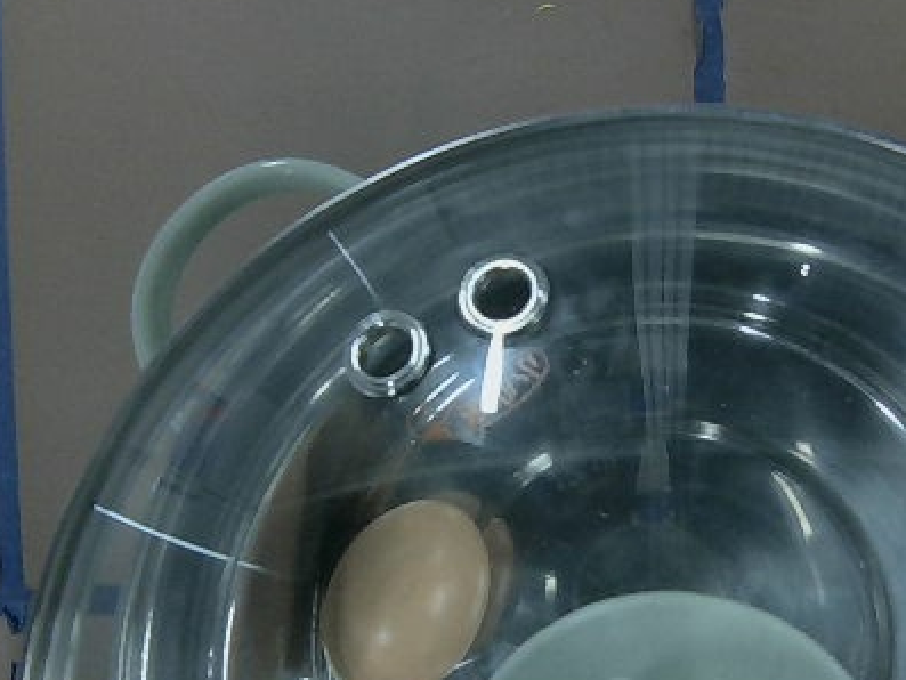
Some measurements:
> How wide does the hand have to open to take the small tan-brown oval egg near 407,596, in centimeters?
Maybe 5.2 cm.
